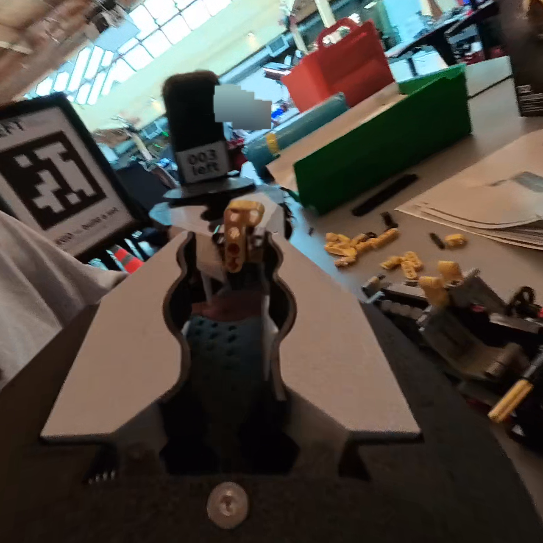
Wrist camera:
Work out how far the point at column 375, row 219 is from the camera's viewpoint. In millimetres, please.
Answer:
That's 475 mm.
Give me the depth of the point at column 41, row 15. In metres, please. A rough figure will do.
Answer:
Somewhere near 4.03 m.
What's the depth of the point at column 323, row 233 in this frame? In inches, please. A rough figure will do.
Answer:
20 in or so.
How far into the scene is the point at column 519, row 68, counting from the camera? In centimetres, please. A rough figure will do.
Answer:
Roughly 49 cm from the viewpoint.
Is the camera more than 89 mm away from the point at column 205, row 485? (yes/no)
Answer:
No.
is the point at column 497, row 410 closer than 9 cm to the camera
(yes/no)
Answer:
No.
